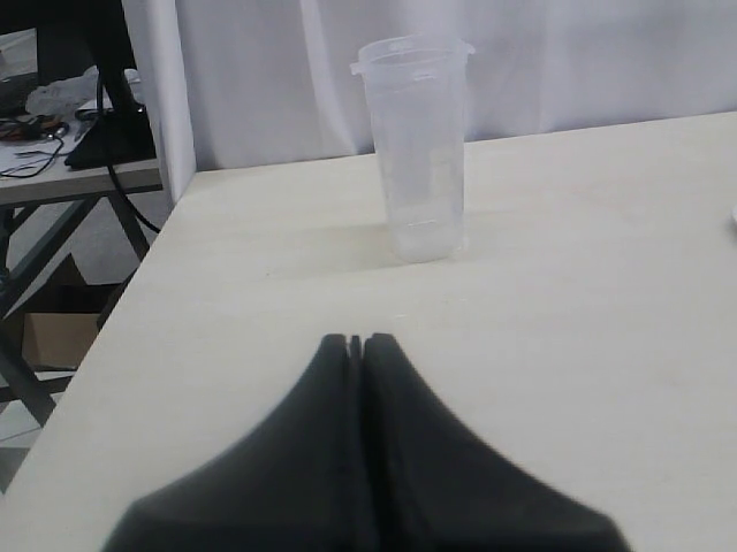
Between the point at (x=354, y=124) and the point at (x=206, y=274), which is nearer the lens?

point at (x=206, y=274)

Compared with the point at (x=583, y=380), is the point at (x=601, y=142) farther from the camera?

yep

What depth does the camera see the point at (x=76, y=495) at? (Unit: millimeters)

327

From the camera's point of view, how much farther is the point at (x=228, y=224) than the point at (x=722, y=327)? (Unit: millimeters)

203

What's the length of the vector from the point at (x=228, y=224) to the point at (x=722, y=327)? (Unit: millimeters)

431

